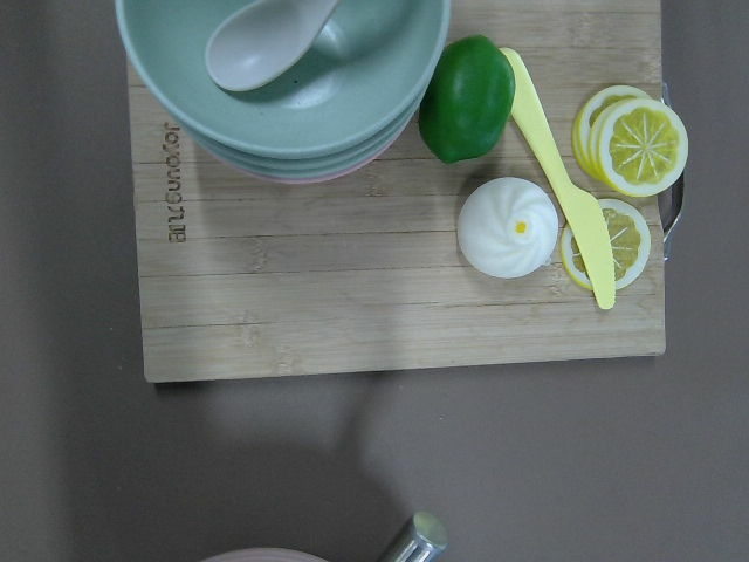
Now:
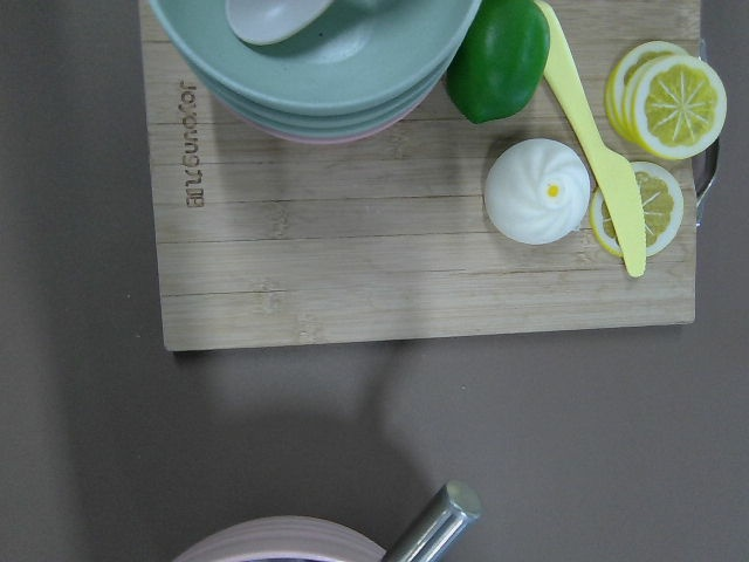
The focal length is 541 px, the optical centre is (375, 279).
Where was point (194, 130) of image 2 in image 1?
[177, 169]
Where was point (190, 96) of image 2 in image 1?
[173, 137]
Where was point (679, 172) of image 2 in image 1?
[645, 209]
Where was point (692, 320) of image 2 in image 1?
[662, 351]
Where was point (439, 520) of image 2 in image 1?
[406, 551]
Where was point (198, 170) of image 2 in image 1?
[180, 206]
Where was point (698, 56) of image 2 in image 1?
[660, 99]
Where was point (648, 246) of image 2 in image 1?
[617, 279]
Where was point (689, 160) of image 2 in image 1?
[655, 198]
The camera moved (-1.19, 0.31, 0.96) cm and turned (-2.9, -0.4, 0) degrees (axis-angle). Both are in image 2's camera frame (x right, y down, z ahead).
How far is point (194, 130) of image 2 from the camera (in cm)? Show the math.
In image 1: (177, 169)
Lens distortion: small
Without the rotation = (177, 169) rotated by (2.9, 0.4, 0) degrees = (179, 140)
Disparity in x = 179 - 194 = -15 px
Pixels from centre = 179 - 375 = -196 px
Depth = (focal length * move right - pixels from centre * move ahead) / disparity = (541 * (-1.19) - (-196) * 0.96) / (-15) = (-643.79 - (-188.16)) / (-15) = -455.63 / (-15) = 30.4 cm
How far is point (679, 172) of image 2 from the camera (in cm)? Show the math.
In image 1: (645, 209)
Lens distortion: small
Without the rotation = (645, 209) rotated by (2.9, 0.4, 0) degrees = (652, 181)
Disparity in x = 652 - 679 = -27 px
Pixels from centre = 652 - 375 = 277 px
Depth = (focal length * move right - pixels from centre * move ahead) / disparity = (541 * (-1.19) - 277 * 0.96) / (-27) = (-643.79 - 265.92) / (-27) = -909.71 / (-27) = 33.7 cm
